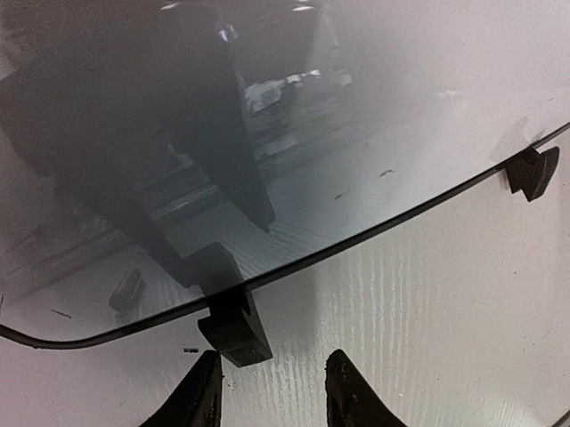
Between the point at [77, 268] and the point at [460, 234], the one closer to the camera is the point at [77, 268].
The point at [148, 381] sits 11 centimetres from the camera.
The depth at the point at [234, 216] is 7 centimetres.
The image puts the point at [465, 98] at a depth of 6 centimetres.
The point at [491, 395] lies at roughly 14 centimetres from the camera.
